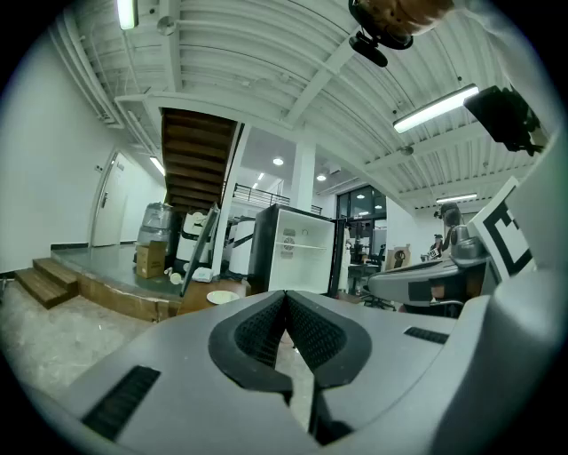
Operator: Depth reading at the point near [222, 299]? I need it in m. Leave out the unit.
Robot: 0.59
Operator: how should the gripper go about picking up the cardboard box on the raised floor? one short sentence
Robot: Grip it gently by an edge or flap so the cardboard doesn't get crushed.
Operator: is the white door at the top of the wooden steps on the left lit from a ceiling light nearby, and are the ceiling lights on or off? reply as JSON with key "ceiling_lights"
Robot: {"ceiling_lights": "on"}
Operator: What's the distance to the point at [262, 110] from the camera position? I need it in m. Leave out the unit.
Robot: 2.08
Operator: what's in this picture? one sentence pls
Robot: A fisheye view past a gripper's dark jaws into a white-walled workspace with an open fridge, a wooden staircase, a cardboard box on a raised floor and some equipment on the right.
